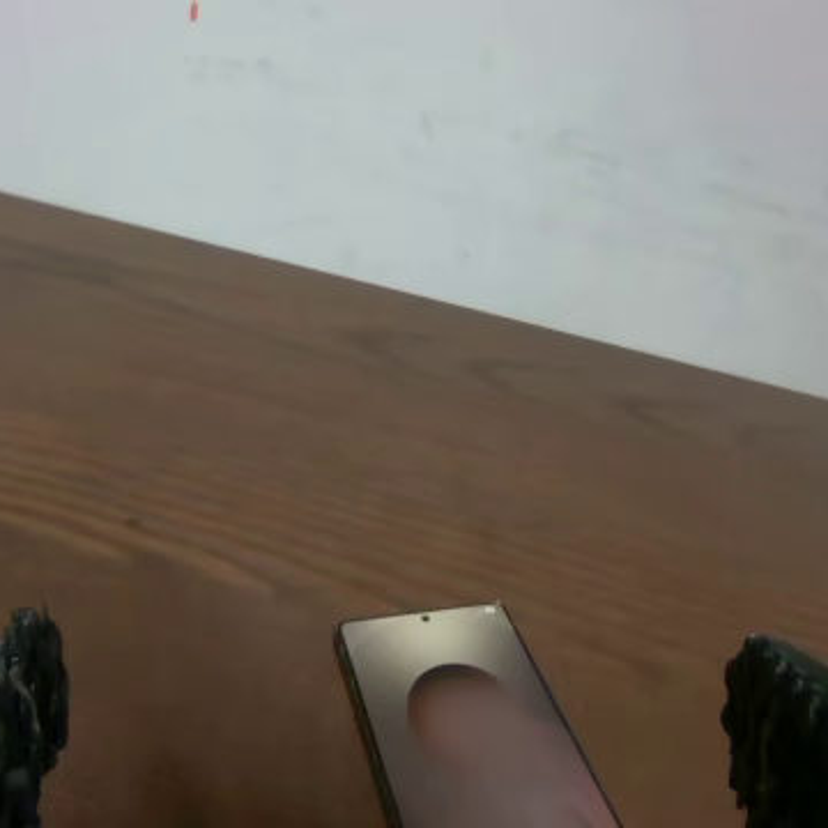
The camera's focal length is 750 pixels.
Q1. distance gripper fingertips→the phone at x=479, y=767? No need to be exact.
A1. 19 centimetres

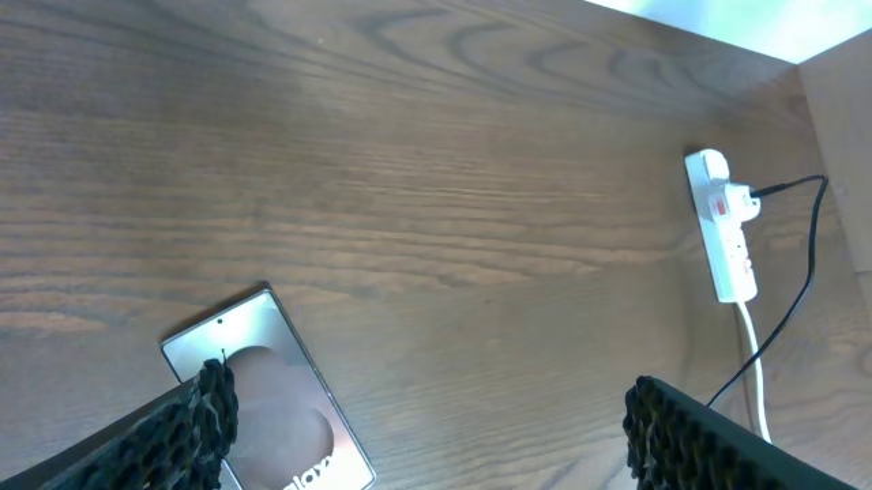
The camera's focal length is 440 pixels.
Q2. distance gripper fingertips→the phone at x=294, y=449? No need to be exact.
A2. 26 centimetres

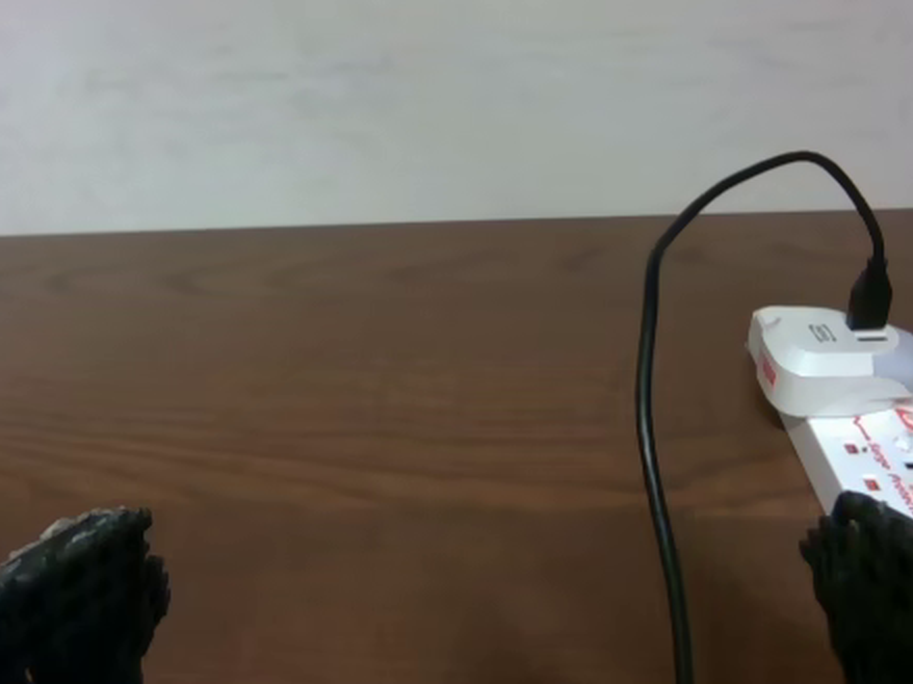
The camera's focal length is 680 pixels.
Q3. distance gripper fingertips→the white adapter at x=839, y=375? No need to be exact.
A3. 27 centimetres

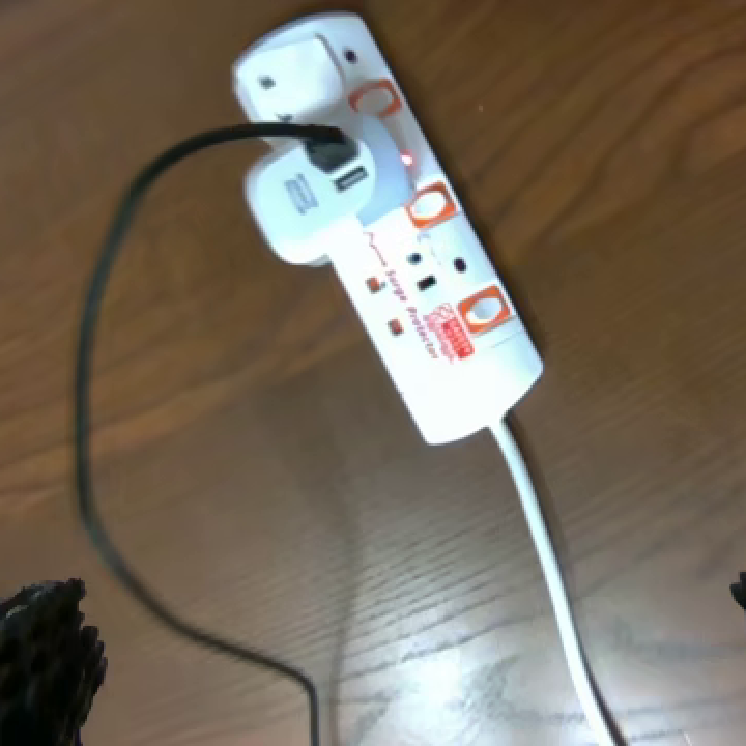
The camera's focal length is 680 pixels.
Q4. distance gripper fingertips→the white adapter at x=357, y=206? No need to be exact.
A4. 21 centimetres

